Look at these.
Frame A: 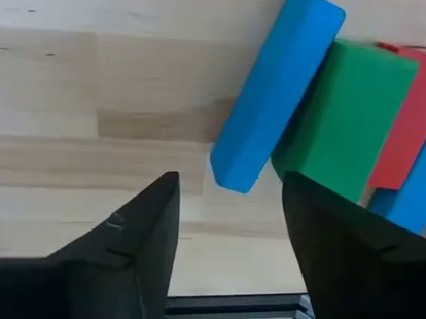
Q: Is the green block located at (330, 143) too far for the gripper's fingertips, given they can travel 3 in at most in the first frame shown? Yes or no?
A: No.
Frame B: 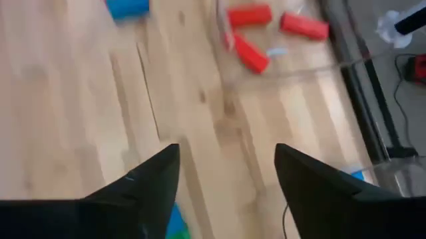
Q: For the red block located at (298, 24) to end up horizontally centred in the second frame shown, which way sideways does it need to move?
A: Left.
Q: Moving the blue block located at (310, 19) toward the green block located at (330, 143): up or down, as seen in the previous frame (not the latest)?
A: Down.
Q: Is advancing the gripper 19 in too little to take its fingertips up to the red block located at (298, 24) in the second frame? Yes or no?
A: No.
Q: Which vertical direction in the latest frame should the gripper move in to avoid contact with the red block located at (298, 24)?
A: Down.
